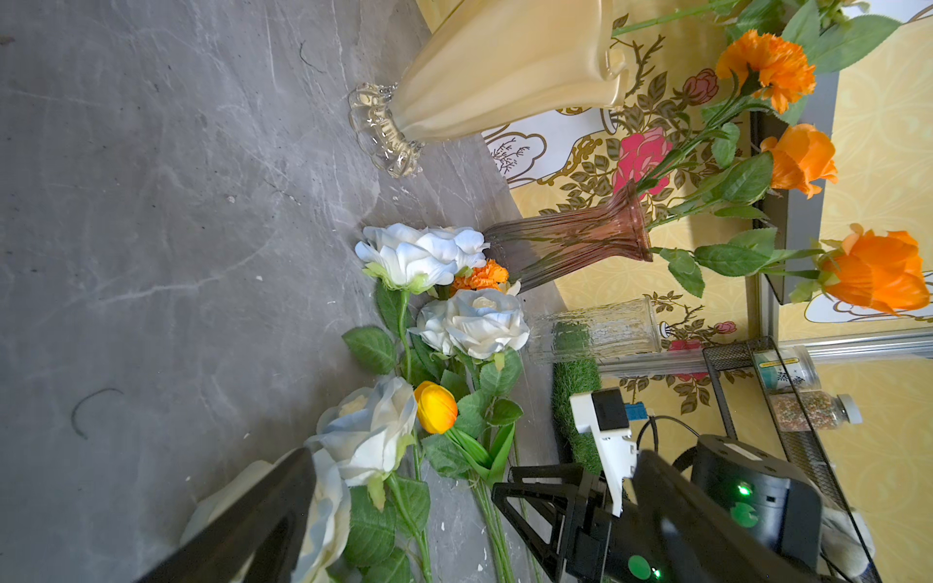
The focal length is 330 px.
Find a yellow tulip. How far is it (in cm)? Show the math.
Position in the image: (435, 408)
Edge pixels: (434, 383), (440, 433)
Size in the image = √((440 - 434)² + (433 - 383)²) = 50 px
Real size ≈ 4.1 cm
Depth = focal length · real size / size in the image = 330 · 4.1 / 50 = 27.1 cm
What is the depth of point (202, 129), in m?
0.205
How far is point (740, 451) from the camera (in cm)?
25.0
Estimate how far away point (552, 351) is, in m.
0.538
